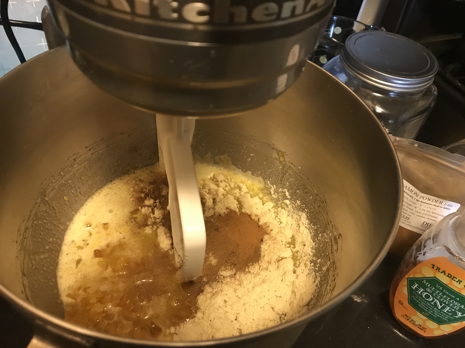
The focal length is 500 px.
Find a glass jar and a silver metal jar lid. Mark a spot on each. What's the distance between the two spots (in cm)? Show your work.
Glass jar: at (388, 78), depth ≈ 56.3 cm
Silver metal jar lid: at (389, 60), depth ≈ 59.2 cm
Offset across the image ≈ 2.9 cm
Depth offset = 59.2 - 56.3 = 2.9 cm
Distance = sqrt(offset across the image^2 + depth offset^2) = sqrt(2.9^2 + 2.9^2) = 4.1 cm
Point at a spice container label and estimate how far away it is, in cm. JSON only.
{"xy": [423, 209], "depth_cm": 56.0}
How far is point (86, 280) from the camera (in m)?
0.582
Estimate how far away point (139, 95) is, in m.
0.351
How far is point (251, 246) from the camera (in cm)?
62.4
